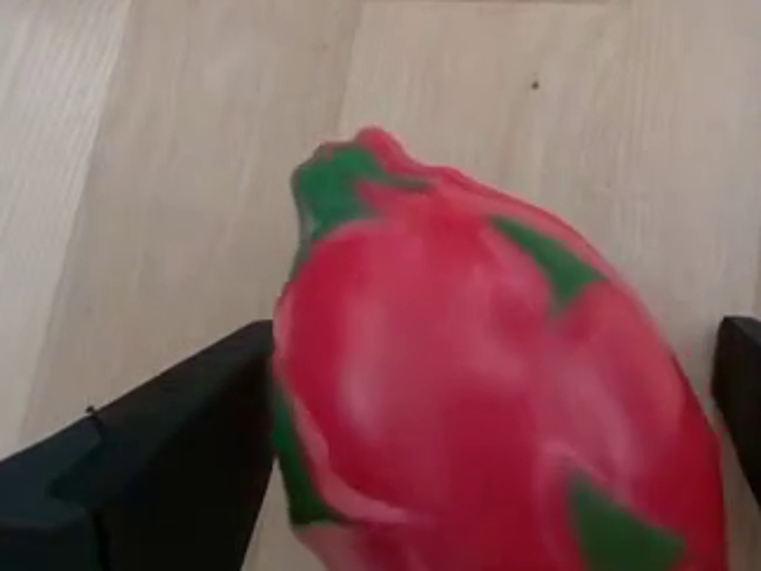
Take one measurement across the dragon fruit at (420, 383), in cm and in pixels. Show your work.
Physical size ≈ 4.4 cm
Opposite edges: (273, 383), (689, 383)
Size in the image = 689 − 273 = 416 px
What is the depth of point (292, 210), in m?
0.129
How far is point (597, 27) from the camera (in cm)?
12.5
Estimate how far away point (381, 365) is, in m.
0.073
